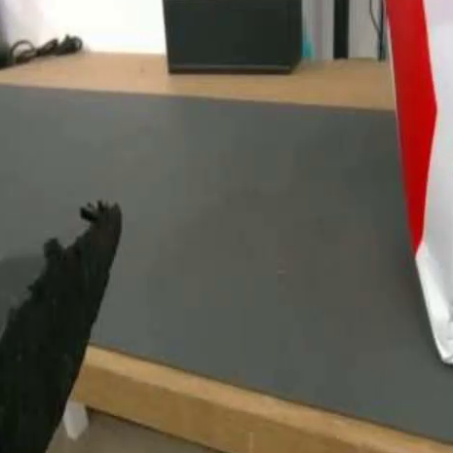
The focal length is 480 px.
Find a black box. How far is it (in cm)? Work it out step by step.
Position in the image: (220, 27)
Endpoints: (164, 30), (301, 28)
Size in the image = sqrt((301 - 164)^2 + (30 - 28)^2) = 137 px
True size: about 21.3 cm
Distance = focal length * true size / size in the image = 480 * 21.3 / 137 = 74.6 cm
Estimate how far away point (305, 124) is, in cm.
56.0
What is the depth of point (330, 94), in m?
0.66
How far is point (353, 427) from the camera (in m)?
0.23
